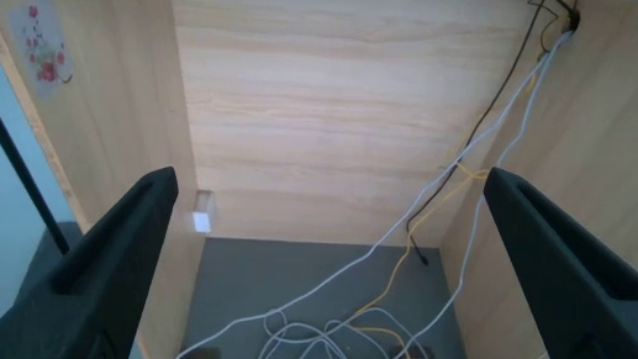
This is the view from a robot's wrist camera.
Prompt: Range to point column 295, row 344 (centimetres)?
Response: 108.3 cm.

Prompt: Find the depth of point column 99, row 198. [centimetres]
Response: 45.8 cm.

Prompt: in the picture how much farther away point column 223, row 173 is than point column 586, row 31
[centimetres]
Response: 28.5 cm.

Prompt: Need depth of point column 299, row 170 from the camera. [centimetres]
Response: 109.5 cm.

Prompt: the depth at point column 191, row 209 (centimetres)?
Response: 104.4 cm.

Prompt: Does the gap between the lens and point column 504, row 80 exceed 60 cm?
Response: Yes.

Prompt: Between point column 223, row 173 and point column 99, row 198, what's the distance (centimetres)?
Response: 62.6 cm.

